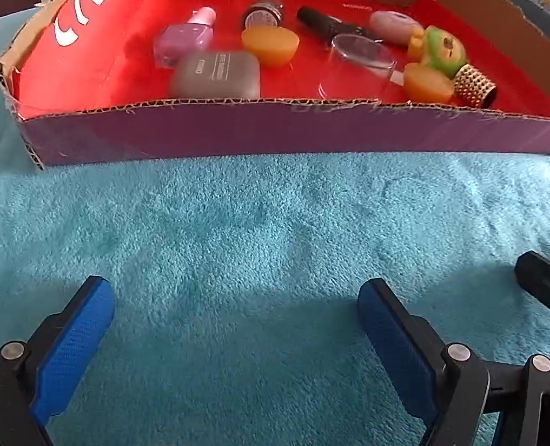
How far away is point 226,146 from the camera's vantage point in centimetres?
14.6

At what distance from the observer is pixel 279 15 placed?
0.211 m

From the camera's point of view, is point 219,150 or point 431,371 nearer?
point 431,371

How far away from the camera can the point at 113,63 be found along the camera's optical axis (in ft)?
0.549

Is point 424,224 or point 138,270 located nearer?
point 138,270

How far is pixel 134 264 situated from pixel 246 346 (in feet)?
0.171

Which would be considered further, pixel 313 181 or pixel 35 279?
pixel 313 181

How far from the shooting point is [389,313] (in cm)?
9.3

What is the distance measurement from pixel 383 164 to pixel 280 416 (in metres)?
0.126

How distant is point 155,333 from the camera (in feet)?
0.345

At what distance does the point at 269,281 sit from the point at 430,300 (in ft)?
0.219

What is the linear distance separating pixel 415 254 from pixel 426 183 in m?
0.046

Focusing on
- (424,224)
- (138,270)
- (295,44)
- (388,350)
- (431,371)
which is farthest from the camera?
(295,44)

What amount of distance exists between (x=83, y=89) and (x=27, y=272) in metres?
0.100

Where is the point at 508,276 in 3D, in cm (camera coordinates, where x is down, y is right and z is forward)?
(2.9, 11.6, 13.4)

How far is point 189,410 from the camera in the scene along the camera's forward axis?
3.63 inches

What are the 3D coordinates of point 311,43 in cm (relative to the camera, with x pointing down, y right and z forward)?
(-13.4, 3.1, 22.5)

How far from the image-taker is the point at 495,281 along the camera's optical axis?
131 mm

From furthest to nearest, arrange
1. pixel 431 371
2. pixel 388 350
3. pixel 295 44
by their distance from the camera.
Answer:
pixel 295 44 > pixel 388 350 > pixel 431 371

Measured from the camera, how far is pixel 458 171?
0.169 metres

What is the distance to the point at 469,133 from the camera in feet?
0.508

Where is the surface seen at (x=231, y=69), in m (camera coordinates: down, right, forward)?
(-0.081, -0.022, 0.162)

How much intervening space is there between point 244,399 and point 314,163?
0.110m
